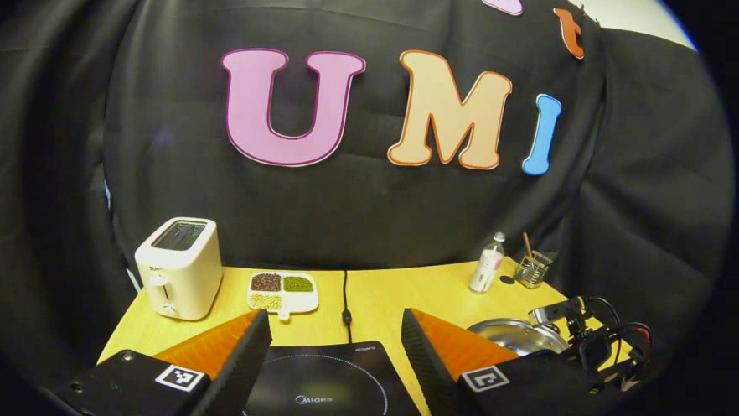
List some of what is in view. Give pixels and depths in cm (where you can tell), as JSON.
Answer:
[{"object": "bottle", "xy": [488, 262], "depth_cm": 61.9}, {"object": "small jar", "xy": [533, 270], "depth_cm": 66.6}, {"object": "cooktop", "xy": [320, 399]}, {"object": "bean dish", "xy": [282, 290], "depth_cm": 55.8}, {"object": "white toaster", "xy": [179, 267], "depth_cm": 35.5}]

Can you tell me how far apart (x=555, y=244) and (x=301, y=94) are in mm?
1141

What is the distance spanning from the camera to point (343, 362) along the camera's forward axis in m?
0.356

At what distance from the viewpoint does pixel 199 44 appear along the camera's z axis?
39.8cm

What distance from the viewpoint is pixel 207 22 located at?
37.6cm

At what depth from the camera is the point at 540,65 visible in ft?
1.911

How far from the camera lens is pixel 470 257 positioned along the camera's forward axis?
2.706 feet

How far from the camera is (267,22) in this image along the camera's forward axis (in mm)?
416

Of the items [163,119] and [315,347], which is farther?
[163,119]

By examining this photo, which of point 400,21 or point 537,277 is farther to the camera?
point 537,277

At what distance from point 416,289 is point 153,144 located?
781 mm

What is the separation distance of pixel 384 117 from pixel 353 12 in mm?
297

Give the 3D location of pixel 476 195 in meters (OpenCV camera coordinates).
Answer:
(0.305, -0.035, 0.718)

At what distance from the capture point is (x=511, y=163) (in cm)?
70.0

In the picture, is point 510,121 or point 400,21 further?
point 510,121

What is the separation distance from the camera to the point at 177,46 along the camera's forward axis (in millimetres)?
382

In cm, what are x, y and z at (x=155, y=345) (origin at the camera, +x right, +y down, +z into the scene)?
(-36.7, 29.4, 29.9)

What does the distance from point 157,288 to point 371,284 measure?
493 mm
